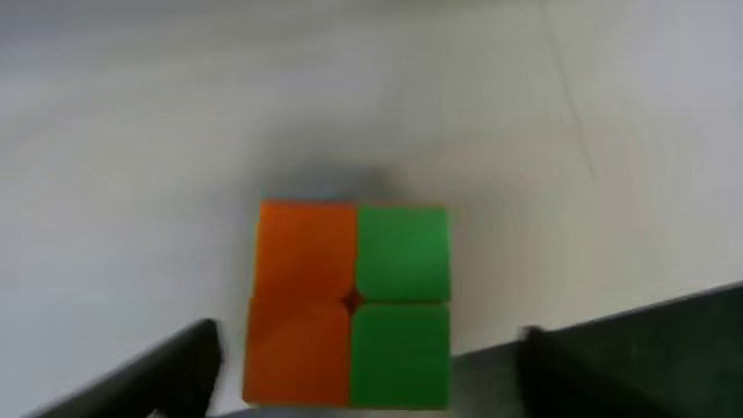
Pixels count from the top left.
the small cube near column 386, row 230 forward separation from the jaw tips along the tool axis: 1.3 in
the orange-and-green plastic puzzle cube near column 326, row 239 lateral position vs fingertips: left by 0.6 in
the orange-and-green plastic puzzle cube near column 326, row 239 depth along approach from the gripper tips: 1.2 in
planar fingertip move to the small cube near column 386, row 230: right by 0.2 in / up by 0.4 in
